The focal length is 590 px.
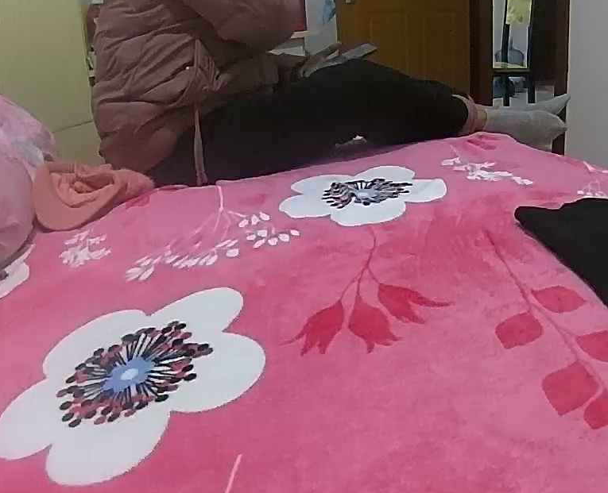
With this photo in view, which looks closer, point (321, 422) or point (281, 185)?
point (321, 422)

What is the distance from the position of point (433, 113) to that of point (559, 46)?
3.806 feet

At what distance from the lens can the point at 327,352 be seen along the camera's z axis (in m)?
0.482

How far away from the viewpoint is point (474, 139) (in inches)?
41.69

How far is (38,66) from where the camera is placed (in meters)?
1.903

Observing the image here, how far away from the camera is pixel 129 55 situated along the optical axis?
0.964 m

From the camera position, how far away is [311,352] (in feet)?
1.592

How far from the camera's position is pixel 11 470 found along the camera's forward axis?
15.83 inches

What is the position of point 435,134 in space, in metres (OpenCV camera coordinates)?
(0.235, -0.214, 1.081)

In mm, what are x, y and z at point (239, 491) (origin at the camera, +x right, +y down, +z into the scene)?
(-44, 148, 344)

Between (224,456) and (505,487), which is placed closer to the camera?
(505,487)

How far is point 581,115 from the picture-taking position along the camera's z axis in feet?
6.103

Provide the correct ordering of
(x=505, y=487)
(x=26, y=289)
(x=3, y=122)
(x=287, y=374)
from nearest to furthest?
(x=505, y=487)
(x=287, y=374)
(x=26, y=289)
(x=3, y=122)

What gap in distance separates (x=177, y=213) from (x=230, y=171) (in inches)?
7.69

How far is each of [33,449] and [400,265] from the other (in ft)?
1.284

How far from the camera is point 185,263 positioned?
2.233 feet

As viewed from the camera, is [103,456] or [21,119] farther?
[21,119]

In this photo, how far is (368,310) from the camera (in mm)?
533

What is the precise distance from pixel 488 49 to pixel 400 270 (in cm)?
237.7

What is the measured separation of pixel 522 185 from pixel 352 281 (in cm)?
35.9

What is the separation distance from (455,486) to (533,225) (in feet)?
1.322

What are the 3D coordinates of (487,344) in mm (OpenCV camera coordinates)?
(148, 78, 459)

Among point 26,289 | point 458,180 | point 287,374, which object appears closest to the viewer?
point 287,374
